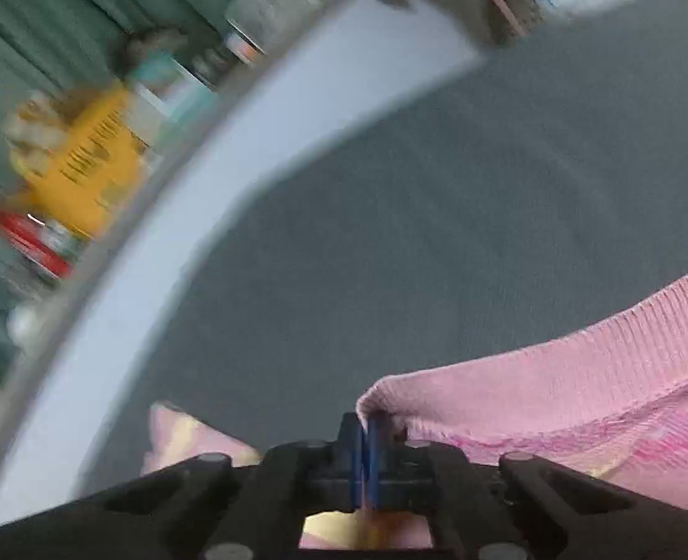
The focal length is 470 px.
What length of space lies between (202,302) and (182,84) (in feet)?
2.258

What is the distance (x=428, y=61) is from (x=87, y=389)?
1.122 m

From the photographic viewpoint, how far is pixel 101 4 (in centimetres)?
116.8

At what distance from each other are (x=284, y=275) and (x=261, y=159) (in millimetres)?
465

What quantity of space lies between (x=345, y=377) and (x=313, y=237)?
0.589ft

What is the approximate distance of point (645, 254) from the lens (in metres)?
0.150

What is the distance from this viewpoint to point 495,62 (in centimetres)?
35.9

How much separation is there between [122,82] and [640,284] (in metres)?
1.305

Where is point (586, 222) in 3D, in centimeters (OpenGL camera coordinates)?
(10.5, 2.6, -18.2)

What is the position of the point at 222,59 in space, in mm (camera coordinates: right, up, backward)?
(-329, 593, -1127)

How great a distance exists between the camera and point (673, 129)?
0.563ft

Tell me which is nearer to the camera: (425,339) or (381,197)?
(425,339)

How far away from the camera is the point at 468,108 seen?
0.339m

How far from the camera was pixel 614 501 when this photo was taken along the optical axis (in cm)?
6.4

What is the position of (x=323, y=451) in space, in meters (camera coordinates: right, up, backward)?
(-0.005, -0.037, -0.097)

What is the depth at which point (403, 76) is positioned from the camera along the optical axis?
1.090 m

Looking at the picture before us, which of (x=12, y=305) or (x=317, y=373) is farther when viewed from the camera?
(x=12, y=305)

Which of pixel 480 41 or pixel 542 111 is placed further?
pixel 480 41

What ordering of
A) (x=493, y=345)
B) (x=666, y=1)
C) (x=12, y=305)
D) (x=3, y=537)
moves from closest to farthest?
(x=3, y=537), (x=493, y=345), (x=666, y=1), (x=12, y=305)

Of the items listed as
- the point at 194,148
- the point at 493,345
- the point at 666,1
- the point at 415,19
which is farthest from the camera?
the point at 415,19

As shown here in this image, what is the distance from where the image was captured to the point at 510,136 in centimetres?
26.9

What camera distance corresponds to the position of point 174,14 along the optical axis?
1.188m

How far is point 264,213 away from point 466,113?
30.2cm
